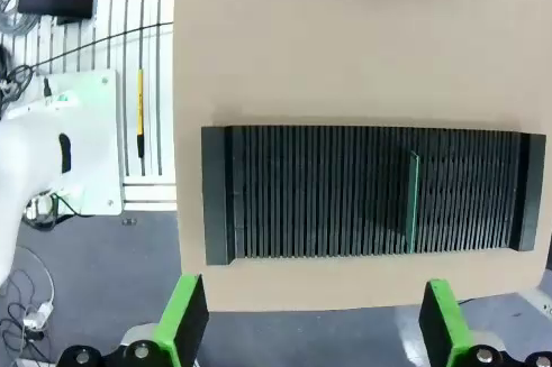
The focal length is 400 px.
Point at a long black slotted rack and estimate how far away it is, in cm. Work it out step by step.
Position in the image: (318, 191)
Edge pixels: (372, 127), (377, 255)
Size in the image = √((377 - 372)² + (255 - 127)²) = 128 px
True size ≈ 17.7 cm
Distance from the camera = focal length × true size / size in the image = 400 × 17.7 / 128 = 55.3 cm
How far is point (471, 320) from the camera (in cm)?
165.2
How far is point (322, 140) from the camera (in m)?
0.512
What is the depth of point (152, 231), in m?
1.444
